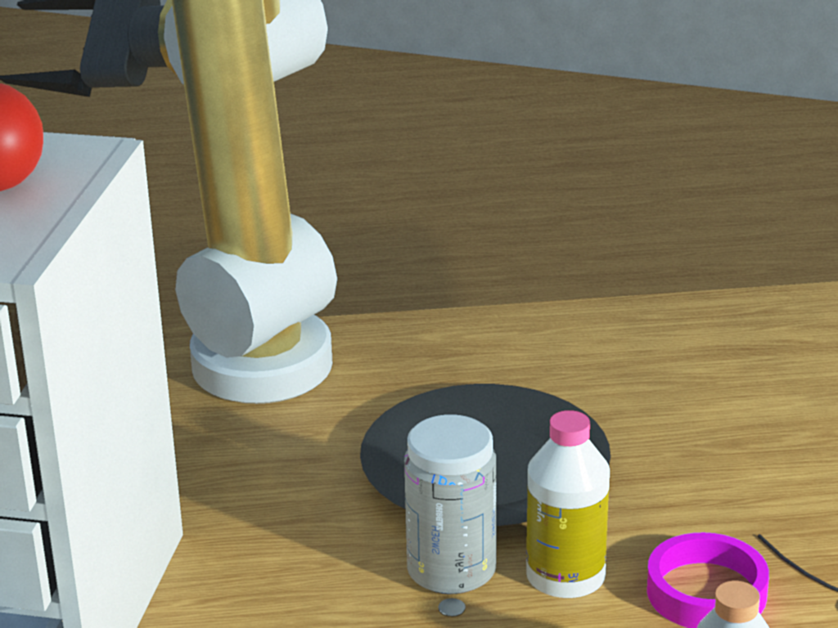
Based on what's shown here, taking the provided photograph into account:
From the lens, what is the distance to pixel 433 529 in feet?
4.714

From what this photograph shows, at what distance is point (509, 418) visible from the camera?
5.498ft

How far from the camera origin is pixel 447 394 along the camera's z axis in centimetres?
169.6

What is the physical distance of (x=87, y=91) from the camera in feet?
5.801

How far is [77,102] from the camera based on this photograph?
15.114ft

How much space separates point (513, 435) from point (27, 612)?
19.81 inches

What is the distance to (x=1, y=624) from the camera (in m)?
1.411

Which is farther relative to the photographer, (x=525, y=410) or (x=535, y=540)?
(x=525, y=410)

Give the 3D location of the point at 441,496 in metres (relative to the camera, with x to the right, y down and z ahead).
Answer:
(0.017, 0.139, 1.419)

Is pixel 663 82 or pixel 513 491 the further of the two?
pixel 663 82

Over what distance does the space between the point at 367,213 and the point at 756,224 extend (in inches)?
33.03

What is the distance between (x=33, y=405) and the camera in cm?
122.8

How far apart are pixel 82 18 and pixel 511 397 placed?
3.662m

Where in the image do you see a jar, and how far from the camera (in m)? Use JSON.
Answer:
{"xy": [450, 504], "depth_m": 1.421}

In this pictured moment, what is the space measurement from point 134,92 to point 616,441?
10.490 ft

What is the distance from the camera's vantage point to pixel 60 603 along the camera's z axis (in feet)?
4.312

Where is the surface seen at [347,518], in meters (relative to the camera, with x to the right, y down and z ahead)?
(-0.060, 0.171, 1.562)

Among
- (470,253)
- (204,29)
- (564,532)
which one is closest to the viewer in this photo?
(564,532)
